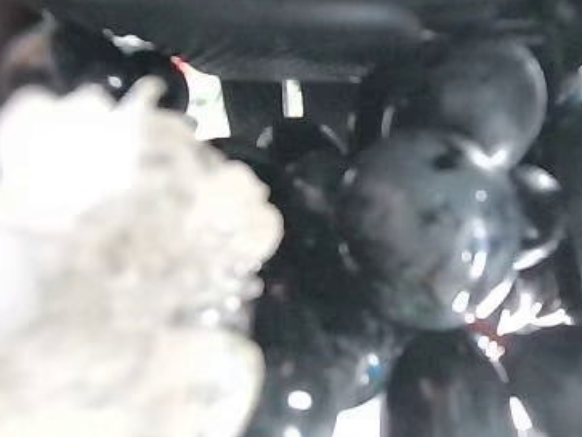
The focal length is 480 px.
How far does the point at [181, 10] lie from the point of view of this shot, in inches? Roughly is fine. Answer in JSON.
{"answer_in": 2}
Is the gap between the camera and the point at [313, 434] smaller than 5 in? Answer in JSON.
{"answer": true}
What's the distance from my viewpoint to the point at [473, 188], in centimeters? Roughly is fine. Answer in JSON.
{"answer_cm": 6}
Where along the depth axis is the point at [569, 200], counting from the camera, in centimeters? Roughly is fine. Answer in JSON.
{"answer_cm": 7}
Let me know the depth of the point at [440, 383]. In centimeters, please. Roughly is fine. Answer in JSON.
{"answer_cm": 7}
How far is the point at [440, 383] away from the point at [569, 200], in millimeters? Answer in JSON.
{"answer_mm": 35}
